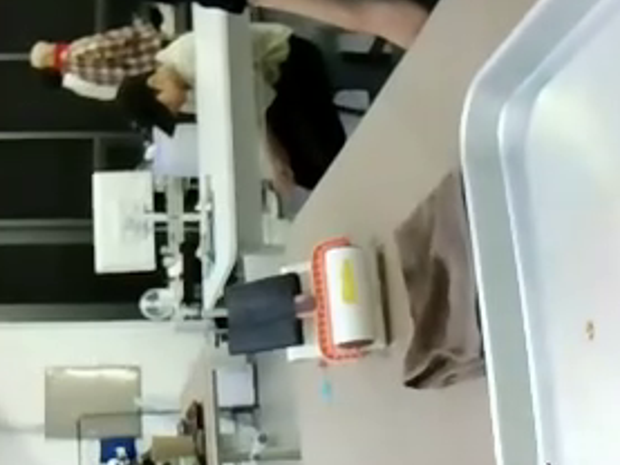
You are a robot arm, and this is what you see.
From the viewpoint of this photo, pixel x=531, y=54 is 53.3 centimetres away.
With pixel x=258, y=211 set to zero depth, pixel x=117, y=175 sits at 309.3 centimetres.
The straight-line distance between pixel x=117, y=175 and pixel x=607, y=153 is 496.1 centimetres.
Pixel x=238, y=305 is at a depth of 92.3 centimetres.
